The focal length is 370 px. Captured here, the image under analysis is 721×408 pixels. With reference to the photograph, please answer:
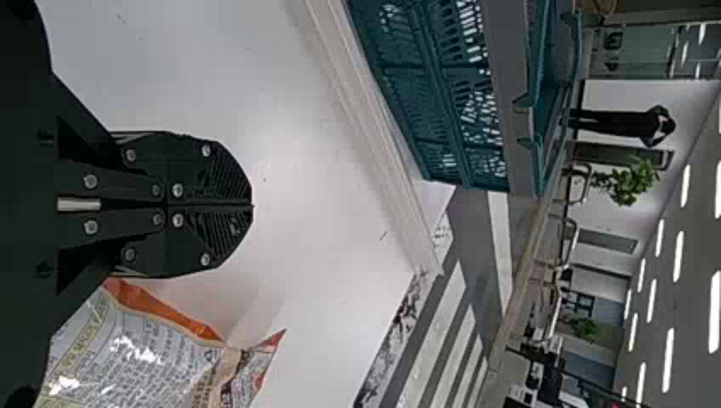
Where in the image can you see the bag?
[128, 357]

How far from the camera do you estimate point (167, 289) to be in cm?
23.9

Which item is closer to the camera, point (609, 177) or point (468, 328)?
point (468, 328)

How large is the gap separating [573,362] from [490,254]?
10884 mm

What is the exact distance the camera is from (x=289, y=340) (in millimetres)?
355

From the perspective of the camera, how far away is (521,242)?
6154 mm

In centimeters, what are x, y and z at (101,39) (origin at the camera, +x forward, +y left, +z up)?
(18.3, 13.3, 8.1)

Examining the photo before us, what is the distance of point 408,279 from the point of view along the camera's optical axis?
0.56m

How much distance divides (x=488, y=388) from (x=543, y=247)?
2.98 m

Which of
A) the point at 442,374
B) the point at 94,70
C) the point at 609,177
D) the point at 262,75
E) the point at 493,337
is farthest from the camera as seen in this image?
the point at 609,177

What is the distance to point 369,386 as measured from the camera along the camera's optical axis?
7.537 ft

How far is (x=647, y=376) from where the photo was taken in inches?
316.59

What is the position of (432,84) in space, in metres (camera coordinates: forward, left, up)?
(0.367, -0.066, 0.118)

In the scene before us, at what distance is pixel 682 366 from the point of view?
6.14 metres

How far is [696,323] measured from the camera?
597.5 cm

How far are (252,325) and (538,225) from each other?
7.34 m

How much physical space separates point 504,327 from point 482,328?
1.51 meters

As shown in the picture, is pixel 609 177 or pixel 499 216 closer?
pixel 499 216
